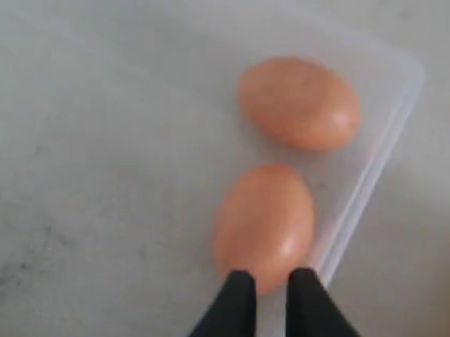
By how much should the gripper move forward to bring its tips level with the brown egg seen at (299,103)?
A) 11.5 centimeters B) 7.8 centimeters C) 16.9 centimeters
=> A
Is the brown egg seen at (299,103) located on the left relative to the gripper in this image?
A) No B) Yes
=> A
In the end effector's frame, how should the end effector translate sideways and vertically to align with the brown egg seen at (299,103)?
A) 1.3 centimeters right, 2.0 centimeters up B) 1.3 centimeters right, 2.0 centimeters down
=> A
